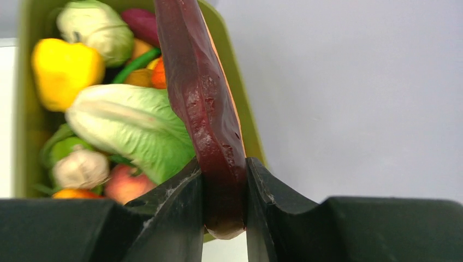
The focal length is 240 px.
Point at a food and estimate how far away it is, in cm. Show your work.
Pixel: (68, 64)
Edge pixels: (63, 111), (70, 43)
Size in pixels = √((70 - 63)² + (111 - 43)²) = 68 px
Real size ≈ 8.2 cm
Depth = focal length × real size / size in pixels = 240 × 8.2 / 68 = 28.9 cm
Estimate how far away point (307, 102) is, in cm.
45.2
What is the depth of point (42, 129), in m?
0.27
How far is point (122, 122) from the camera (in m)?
0.26
